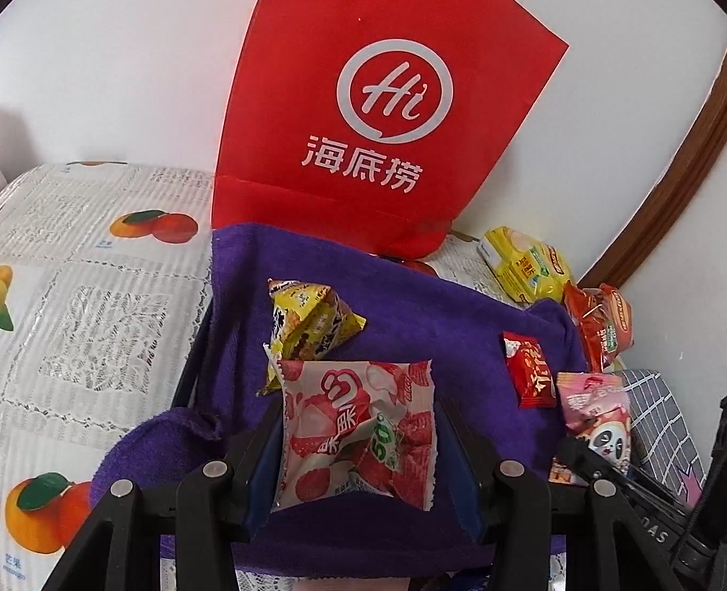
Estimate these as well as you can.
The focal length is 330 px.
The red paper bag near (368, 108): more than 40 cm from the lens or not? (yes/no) No.
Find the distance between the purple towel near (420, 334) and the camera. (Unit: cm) About 25.4 cm.
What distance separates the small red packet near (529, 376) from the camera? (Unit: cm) About 24.8 cm.
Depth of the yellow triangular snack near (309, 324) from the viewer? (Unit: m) About 0.159 m.
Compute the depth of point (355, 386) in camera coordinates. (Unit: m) About 0.111 m.
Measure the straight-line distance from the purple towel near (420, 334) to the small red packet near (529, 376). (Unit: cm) About 10.3 cm.
